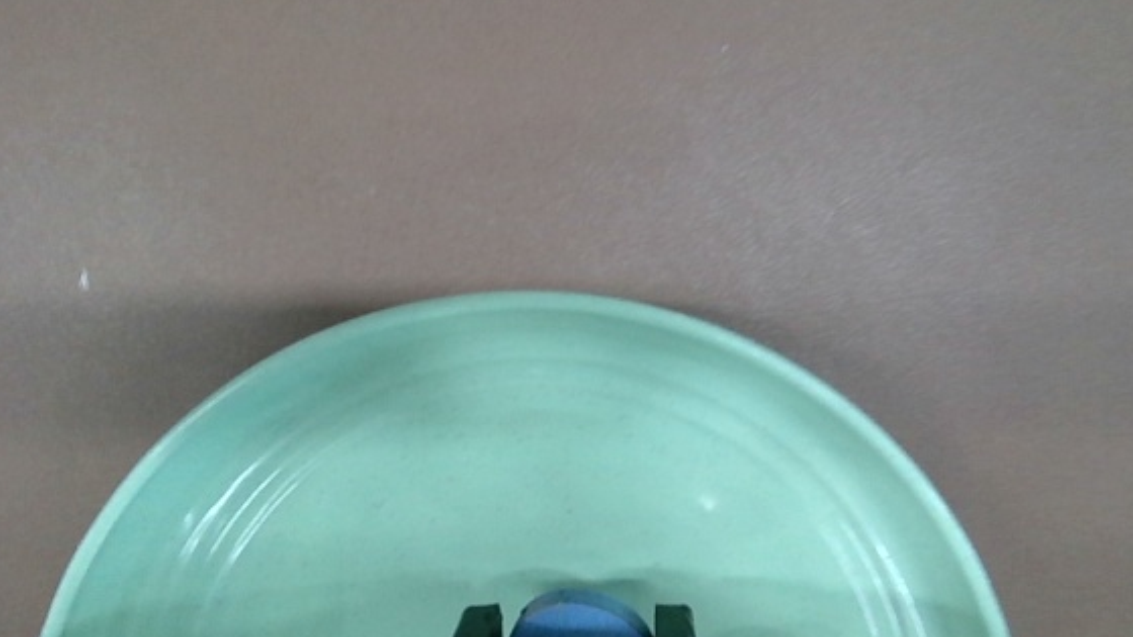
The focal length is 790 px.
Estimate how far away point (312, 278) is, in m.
0.169
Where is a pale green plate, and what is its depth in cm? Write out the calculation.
Pixel: (442, 456)
Endpoints: (68, 574), (967, 542)
Size in the image = sqrt((967 - 68)^2 + (574 - 542)^2) = 900 px
Physical size ≈ 17.5 cm
Distance = focal length * physical size / size in the image = 790 * 17.5 / 900 = 15.4 cm
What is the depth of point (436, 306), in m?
0.148
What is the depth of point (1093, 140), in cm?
16.8
